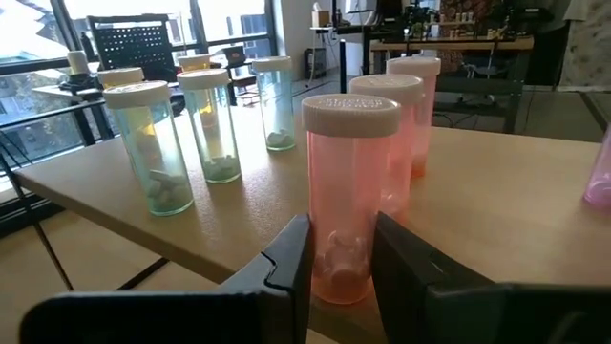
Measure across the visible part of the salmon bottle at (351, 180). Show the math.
True size ≈ 6.3 cm
Opposite edges: (351, 94), (351, 302)
Apparent size = 302 - 94 = 208 px
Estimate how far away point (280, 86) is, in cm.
20.3
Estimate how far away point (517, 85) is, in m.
2.483
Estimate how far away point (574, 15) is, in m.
3.723
